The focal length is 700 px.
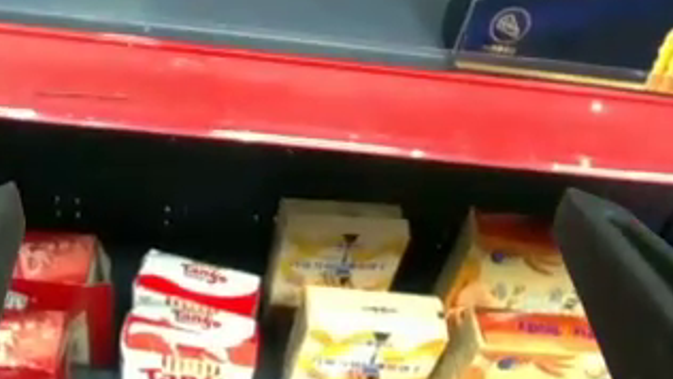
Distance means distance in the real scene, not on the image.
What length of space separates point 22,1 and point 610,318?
0.278 meters

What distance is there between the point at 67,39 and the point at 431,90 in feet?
0.546

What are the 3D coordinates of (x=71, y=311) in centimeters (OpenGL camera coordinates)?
(-23.1, -10.6, -57.1)

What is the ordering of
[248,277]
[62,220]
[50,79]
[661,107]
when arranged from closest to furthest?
[50,79] < [661,107] < [248,277] < [62,220]

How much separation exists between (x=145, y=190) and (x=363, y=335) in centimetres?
28.2

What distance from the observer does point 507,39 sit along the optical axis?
1.080 ft

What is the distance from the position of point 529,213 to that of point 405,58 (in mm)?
506

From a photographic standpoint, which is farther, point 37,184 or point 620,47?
point 37,184

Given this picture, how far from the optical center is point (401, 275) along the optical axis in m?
0.788

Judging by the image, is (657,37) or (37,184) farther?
(37,184)

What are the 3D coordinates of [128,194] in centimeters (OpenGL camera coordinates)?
(-22.4, -0.6, -71.8)

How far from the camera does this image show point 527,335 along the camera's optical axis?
601 mm

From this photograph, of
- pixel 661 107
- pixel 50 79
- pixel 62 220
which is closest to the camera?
pixel 50 79

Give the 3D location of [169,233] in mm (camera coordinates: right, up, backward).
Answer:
(-191, -50, -761)

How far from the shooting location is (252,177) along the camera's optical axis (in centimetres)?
72.3

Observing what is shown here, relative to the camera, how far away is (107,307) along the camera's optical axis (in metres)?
0.605

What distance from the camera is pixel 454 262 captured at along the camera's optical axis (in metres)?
0.721

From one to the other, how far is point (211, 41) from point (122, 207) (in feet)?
1.522

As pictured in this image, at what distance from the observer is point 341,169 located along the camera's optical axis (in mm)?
731

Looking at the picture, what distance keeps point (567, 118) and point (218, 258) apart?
1.647 feet

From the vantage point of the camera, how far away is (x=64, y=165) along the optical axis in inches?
26.87

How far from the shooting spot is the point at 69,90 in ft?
0.971
